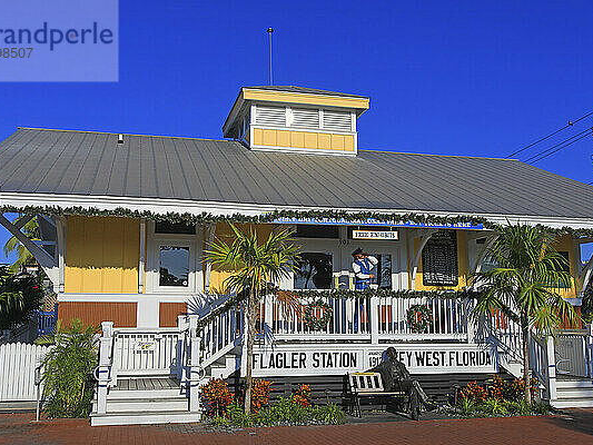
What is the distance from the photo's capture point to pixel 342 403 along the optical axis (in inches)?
471

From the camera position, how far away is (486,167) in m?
19.8

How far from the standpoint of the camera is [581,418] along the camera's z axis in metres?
11.4

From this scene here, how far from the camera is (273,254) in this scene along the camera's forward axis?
1081 cm

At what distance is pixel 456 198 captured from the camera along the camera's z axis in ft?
48.7

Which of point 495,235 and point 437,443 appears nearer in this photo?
point 437,443

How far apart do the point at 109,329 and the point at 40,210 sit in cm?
256

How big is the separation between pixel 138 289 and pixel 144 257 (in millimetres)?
706

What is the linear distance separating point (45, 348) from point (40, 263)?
173 cm

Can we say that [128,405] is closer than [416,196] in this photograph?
Yes

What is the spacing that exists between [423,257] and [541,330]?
12.9ft

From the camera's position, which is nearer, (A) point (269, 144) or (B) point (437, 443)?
(B) point (437, 443)

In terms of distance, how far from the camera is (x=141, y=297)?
43.9 feet

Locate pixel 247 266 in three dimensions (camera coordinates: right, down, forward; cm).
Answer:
(-86, 77, 1085)

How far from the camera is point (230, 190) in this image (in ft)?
44.0

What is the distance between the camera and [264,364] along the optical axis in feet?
38.3

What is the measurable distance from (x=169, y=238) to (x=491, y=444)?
310 inches

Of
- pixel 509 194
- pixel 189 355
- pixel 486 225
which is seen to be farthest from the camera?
pixel 509 194

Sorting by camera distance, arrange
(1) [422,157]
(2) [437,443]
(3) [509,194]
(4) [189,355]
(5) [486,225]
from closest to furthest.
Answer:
(2) [437,443], (4) [189,355], (5) [486,225], (3) [509,194], (1) [422,157]

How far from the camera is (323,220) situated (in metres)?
12.8

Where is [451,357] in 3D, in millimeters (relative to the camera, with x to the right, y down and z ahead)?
(3115, 2723, 12592)

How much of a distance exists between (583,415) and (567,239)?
5903 millimetres

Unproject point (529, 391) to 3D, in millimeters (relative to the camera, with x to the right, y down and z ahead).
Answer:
(4476, 3246, 12063)
